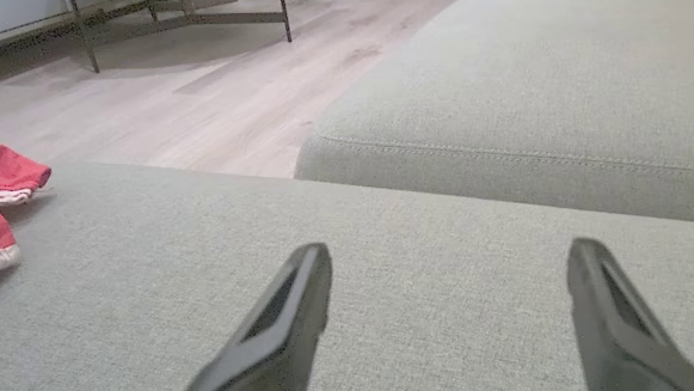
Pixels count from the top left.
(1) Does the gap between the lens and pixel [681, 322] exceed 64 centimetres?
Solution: no
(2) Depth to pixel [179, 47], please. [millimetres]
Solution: 2538 millimetres
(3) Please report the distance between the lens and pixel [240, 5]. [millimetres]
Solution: 3256 millimetres
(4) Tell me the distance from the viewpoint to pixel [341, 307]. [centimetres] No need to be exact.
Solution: 33 centimetres
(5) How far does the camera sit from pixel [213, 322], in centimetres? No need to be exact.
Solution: 33 centimetres
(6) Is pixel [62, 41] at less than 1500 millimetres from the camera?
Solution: no
